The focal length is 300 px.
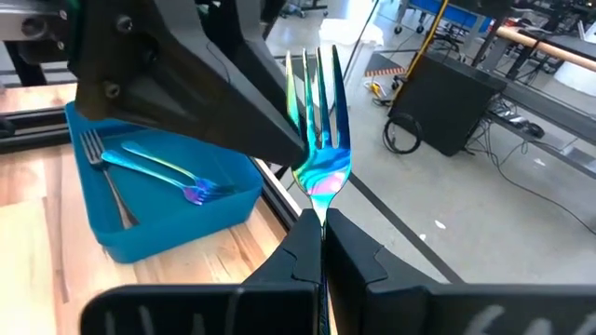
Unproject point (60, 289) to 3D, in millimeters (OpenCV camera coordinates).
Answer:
(-234, 120, 298)

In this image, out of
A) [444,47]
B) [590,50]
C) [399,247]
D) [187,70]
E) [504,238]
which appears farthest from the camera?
[444,47]

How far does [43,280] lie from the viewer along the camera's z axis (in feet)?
0.990

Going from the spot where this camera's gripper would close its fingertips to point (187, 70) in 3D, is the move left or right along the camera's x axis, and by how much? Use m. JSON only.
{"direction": "left", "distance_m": 0.048}

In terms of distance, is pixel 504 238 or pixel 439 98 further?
pixel 439 98

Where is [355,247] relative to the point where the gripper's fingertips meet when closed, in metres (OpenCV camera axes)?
(0.004, 0.001, -0.034)

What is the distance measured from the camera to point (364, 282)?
0.061 meters

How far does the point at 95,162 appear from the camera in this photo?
1.360 ft

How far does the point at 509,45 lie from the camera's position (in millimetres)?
2104

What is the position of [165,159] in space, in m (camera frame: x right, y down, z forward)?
(-0.197, -0.015, 0.458)

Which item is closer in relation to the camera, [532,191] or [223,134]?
[223,134]

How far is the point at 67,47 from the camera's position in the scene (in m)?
0.096

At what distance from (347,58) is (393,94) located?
2.969 ft

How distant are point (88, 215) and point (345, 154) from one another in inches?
11.24

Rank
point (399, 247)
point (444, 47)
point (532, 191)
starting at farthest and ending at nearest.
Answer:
1. point (444, 47)
2. point (532, 191)
3. point (399, 247)

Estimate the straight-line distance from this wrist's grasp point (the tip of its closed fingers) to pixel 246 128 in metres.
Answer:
0.045

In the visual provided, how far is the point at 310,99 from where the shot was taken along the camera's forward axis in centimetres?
11.8

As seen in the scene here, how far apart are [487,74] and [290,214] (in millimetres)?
2198

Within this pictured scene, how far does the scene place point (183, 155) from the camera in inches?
18.61

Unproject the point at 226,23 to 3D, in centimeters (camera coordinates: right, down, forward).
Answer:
(-3.0, -6.4, 13.3)

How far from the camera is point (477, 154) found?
2347 mm

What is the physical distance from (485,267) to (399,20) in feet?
12.177

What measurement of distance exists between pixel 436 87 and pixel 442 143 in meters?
0.418

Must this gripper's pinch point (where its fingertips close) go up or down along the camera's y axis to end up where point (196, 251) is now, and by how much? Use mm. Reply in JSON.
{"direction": "down", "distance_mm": 80}

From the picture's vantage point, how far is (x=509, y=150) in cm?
246.3

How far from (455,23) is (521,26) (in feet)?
4.992

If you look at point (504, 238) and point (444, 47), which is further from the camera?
point (444, 47)
